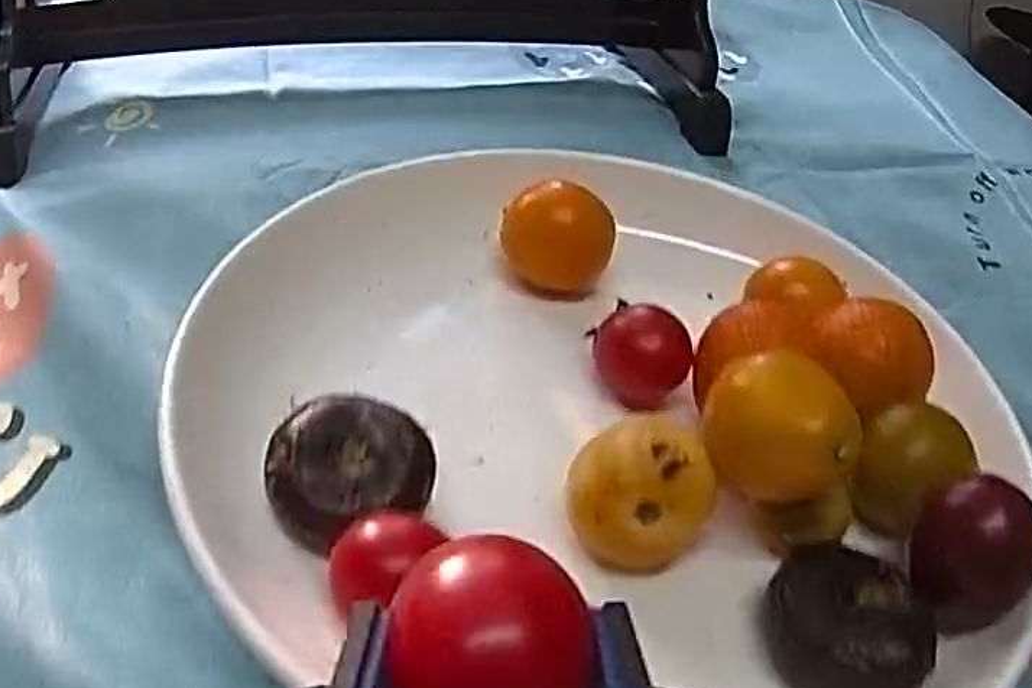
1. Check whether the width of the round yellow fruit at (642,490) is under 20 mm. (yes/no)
No
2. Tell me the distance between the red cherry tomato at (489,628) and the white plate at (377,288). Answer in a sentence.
The red cherry tomato at (489,628) and the white plate at (377,288) are 201 mm apart.
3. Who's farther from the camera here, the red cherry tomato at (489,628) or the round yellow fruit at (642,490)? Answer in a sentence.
Out of the red cherry tomato at (489,628) and the round yellow fruit at (642,490), the one further from the camera is the round yellow fruit.
